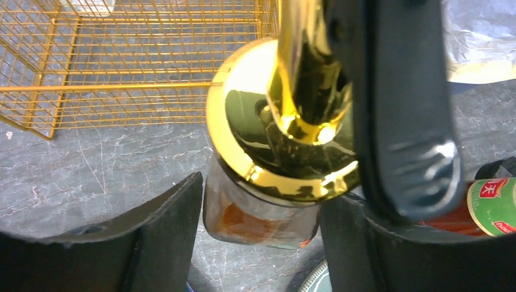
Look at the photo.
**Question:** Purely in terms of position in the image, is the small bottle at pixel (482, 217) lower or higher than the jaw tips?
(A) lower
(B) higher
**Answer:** A

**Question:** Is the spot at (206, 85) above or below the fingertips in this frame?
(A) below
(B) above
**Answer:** B

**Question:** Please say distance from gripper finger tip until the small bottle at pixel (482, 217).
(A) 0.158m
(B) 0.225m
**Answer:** A

